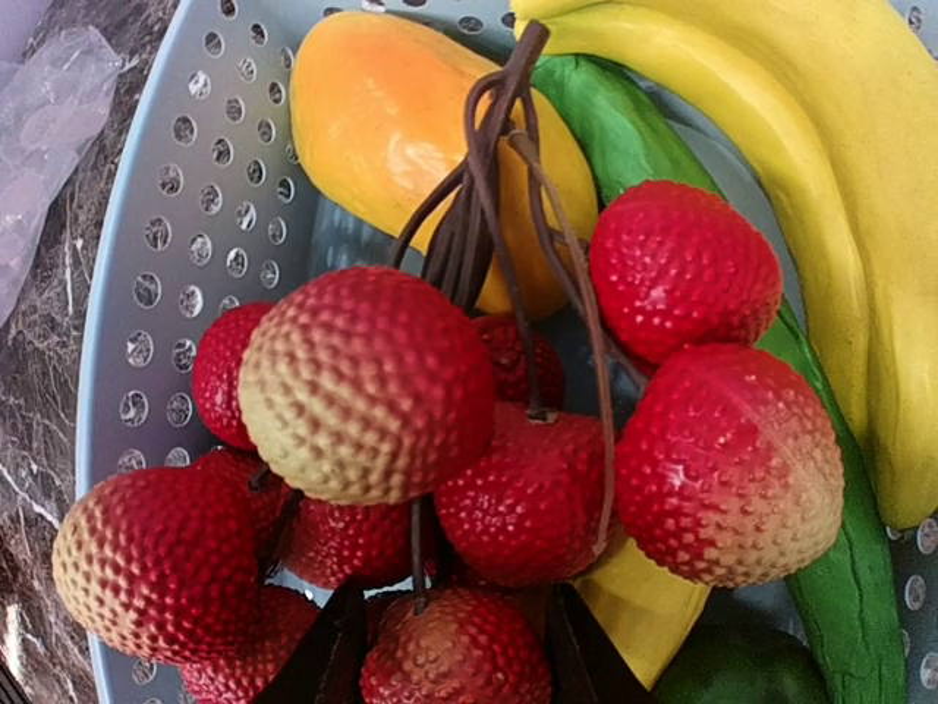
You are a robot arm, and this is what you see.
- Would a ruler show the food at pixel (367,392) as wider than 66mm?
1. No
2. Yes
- 1
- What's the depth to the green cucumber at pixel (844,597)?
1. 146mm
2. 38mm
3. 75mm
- 3
